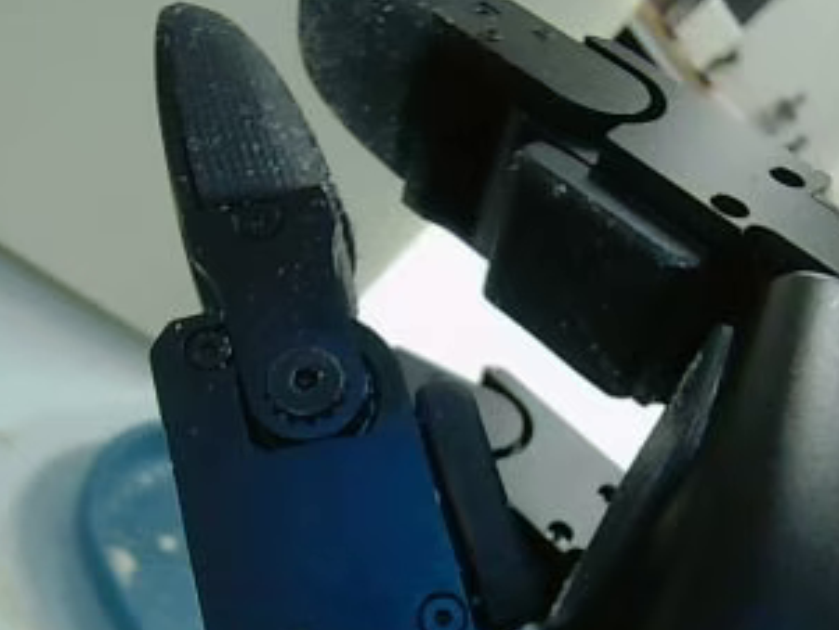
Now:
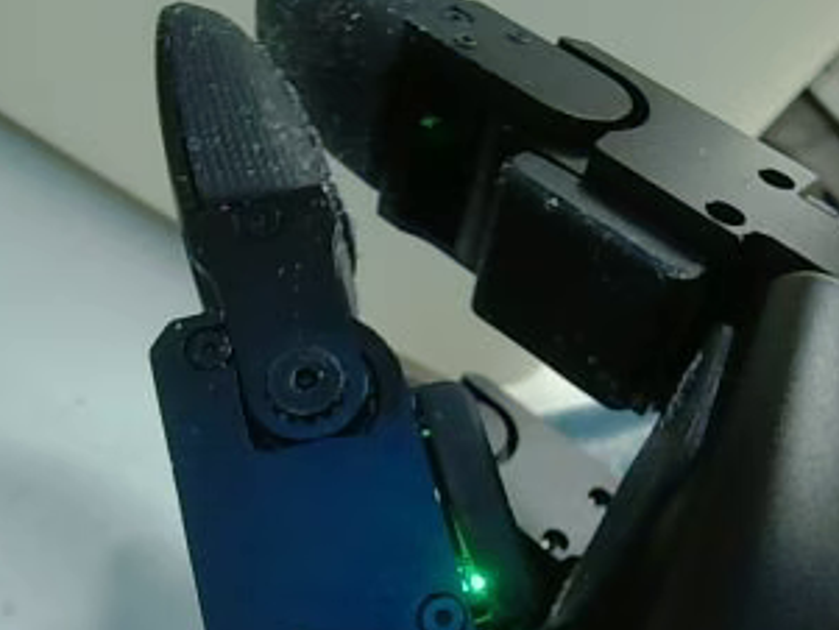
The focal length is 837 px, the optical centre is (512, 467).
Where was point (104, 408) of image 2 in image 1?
out of view
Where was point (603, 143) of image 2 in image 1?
on the gripper
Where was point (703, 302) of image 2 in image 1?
on the gripper
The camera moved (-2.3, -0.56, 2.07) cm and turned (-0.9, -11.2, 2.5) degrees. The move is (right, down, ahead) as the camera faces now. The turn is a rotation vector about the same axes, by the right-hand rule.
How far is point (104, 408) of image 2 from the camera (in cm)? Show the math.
Same point in image 1: out of view, so can't triangulate
Depth: about 16.2 cm
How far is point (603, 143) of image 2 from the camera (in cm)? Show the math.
Same point in image 1: it moves with the camera, so can't triangulate
Depth: about 9.3 cm
